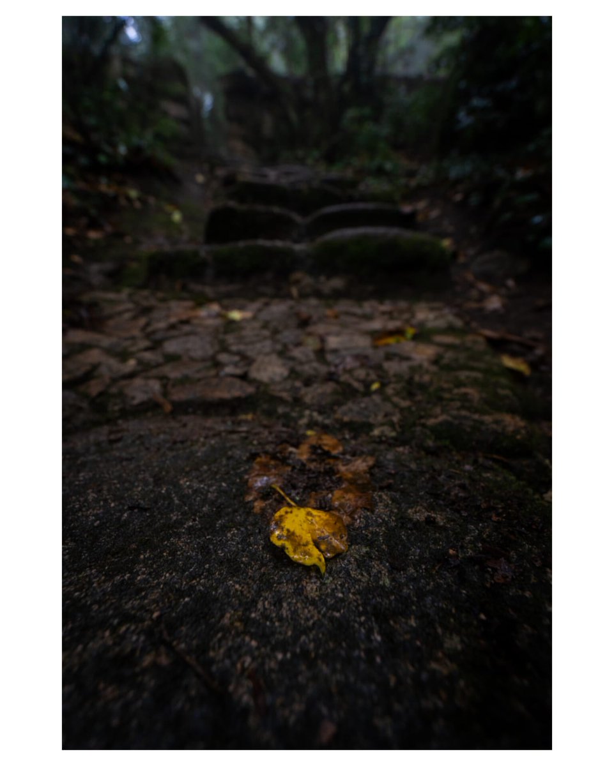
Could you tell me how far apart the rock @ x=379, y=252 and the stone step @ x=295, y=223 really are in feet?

1.9

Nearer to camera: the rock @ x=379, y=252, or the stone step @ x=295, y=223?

rock

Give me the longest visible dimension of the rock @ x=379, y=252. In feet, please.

1.7

